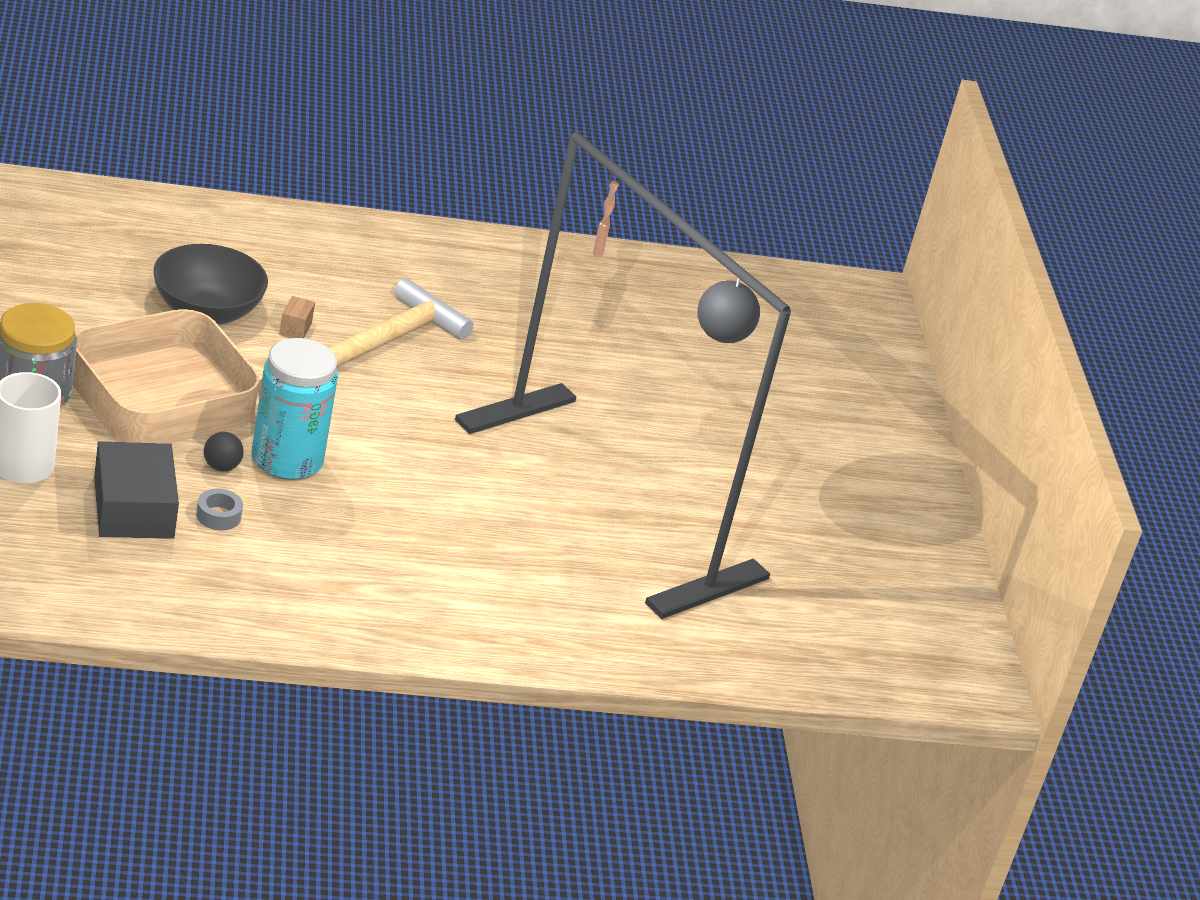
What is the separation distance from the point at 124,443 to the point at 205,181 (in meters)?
2.06

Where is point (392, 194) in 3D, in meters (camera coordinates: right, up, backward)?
(-0.383, 0.472, -5.098)

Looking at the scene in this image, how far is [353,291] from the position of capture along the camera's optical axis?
3435mm

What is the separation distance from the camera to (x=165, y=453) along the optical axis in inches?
118.97

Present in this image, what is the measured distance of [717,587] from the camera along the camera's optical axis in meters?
3.08

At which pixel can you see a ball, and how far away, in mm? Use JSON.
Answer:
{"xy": [223, 451], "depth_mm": 3068}

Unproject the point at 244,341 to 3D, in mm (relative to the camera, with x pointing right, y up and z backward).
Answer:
(-426, 130, -3305)

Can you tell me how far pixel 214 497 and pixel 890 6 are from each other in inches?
134.85

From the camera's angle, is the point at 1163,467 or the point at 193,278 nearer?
the point at 193,278

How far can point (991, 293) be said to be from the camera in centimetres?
334.3

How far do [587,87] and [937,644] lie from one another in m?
2.67

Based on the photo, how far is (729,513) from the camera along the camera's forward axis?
3018 millimetres

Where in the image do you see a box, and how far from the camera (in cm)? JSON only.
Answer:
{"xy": [136, 490], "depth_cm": 296.1}

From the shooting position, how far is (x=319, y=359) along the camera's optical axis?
305.4cm

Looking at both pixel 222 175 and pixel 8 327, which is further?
pixel 222 175

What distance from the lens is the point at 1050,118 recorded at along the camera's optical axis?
584.0 cm

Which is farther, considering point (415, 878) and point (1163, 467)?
point (1163, 467)

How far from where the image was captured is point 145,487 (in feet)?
9.74

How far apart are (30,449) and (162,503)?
0.534ft
